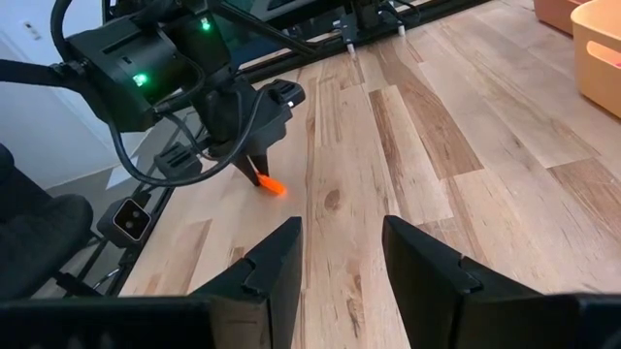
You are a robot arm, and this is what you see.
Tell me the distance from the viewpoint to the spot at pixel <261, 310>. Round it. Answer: 5 cm.
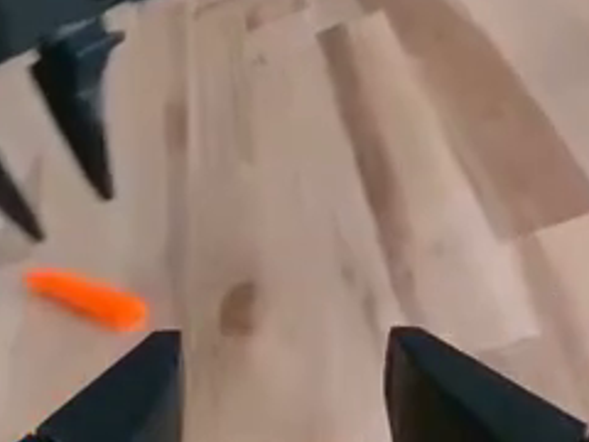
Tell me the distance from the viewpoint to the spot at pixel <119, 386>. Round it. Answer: 8 cm.
